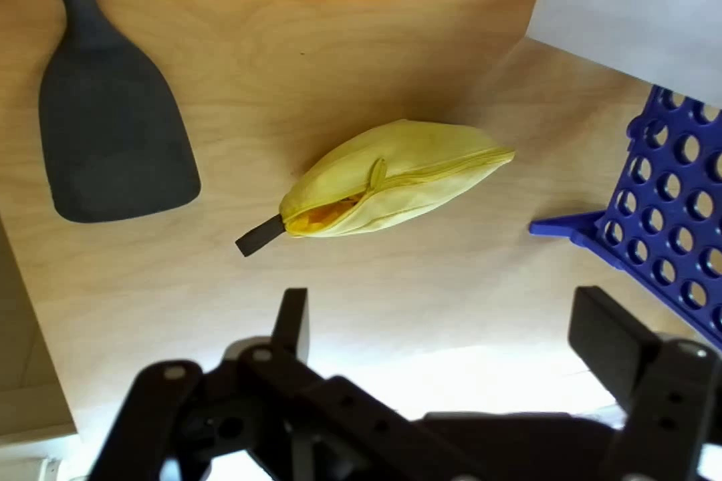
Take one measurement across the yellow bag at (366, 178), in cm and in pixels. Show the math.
Physical size ≈ 7.8 cm
Edge pixels: (351, 139), (386, 226)
Size in the image = √((386 - 351)² + (226 - 139)²) = 94 px
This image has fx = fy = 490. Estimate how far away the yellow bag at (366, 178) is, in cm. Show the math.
Depth = focal length × physical size / size in the image = 490 × 7.8 / 94 = 40.7 cm
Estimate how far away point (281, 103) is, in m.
0.372
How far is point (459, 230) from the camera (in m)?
0.506
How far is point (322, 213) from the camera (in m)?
0.373
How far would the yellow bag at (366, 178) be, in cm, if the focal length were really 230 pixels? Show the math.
Depth = focal length × physical size / size in the image = 230 × 7.8 / 94 = 19.1 cm
